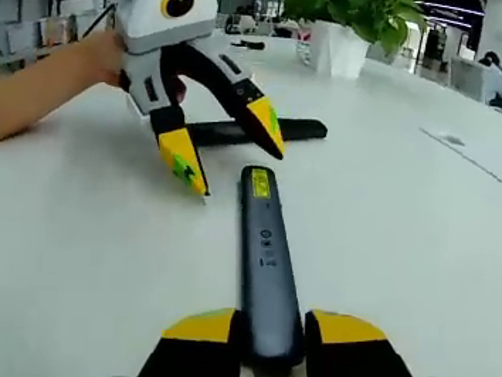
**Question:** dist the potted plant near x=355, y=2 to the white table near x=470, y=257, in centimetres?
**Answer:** 53 cm

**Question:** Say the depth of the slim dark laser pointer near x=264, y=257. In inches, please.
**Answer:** 6 in

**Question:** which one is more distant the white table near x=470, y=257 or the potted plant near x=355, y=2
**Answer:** The potted plant

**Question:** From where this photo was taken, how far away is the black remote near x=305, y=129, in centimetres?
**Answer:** 30 cm

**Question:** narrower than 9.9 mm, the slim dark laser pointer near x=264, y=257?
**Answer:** Nope

